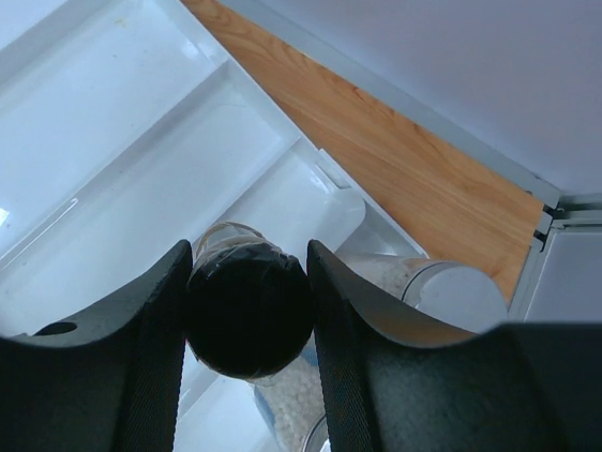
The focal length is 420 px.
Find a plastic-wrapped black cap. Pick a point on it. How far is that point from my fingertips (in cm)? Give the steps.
Where the fingertips would meet: pixel (251, 249), depth ≈ 14.9 cm
Plastic-wrapped black cap: pixel (249, 299), depth ≈ 11.7 cm
Ahead = object depth - fingertip depth = 11.7 - 14.9 = -3.2 cm
Right of the fingertips ≈ 0.0 cm
Down from the fingertips ≈ 1.0 cm
Total distance = √(ahead² + right² + down²) = √((-3.2)² + 0.0² + 1.0²) = 3.4 cm
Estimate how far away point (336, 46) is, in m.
0.383
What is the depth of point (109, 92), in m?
0.320
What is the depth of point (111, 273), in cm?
31.0
